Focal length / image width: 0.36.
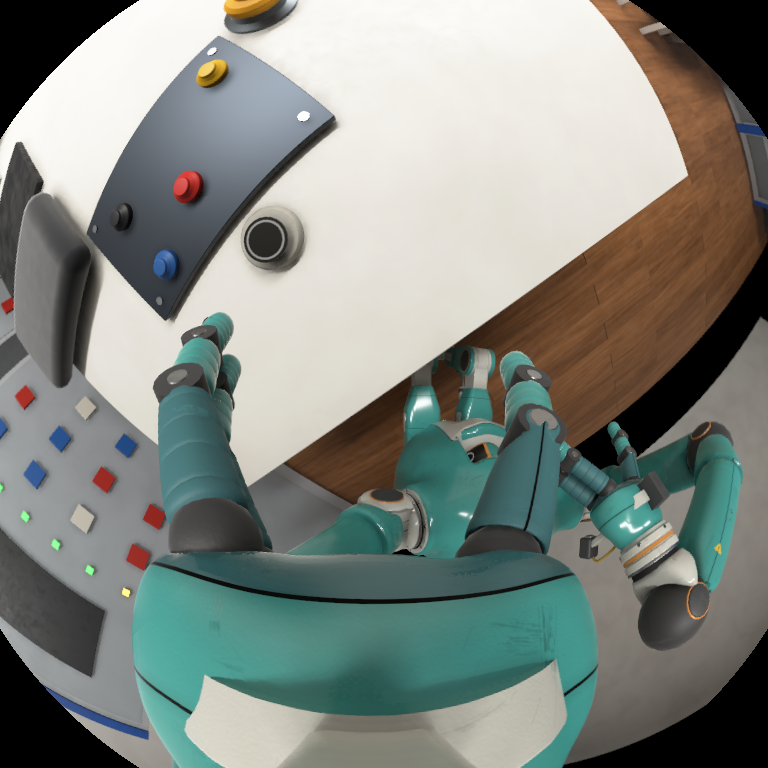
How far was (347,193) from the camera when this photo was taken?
318 mm

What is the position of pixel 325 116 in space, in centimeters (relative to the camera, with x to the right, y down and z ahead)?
(-7.7, -35.4, 23.4)

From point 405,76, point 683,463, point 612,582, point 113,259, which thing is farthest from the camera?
point 612,582

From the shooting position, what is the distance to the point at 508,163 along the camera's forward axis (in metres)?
0.29

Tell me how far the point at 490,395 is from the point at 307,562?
1.64 m

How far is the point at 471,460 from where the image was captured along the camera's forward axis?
52.1cm

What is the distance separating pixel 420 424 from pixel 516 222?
2.090 feet

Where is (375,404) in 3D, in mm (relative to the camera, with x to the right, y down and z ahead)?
(-48, 115, 1539)

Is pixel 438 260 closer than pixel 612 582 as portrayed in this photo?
Yes

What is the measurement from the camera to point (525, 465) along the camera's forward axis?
0.211ft

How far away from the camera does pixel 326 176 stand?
0.986 feet

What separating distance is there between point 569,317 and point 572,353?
0.833 ft

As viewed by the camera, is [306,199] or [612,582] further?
[612,582]

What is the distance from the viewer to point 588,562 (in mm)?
1936

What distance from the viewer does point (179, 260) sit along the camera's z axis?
1.074 feet

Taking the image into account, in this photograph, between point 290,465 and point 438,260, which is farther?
point 290,465

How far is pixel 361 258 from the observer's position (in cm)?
37.5

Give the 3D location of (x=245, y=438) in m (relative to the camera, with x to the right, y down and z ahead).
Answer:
(-0.322, 0.127, 0.574)

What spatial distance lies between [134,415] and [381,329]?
27.84 inches

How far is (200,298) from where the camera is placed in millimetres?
386

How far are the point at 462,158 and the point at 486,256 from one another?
6.24 inches

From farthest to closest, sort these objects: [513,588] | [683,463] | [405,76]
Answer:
[683,463]
[405,76]
[513,588]

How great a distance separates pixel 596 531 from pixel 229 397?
3.56m
